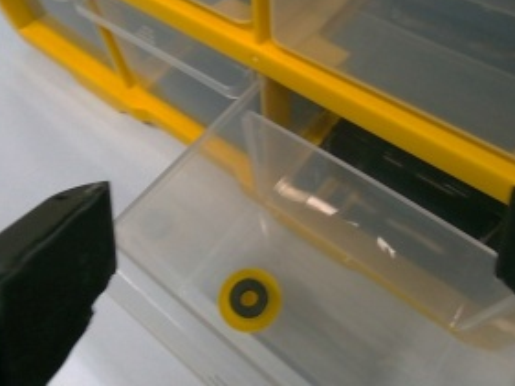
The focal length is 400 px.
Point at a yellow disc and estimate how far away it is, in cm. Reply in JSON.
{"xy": [250, 297], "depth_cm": 18.5}
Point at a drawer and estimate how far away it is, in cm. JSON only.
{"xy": [490, 44], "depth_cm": 9.5}
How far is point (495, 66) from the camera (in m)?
0.10
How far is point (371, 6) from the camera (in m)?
0.11
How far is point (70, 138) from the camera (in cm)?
28.1
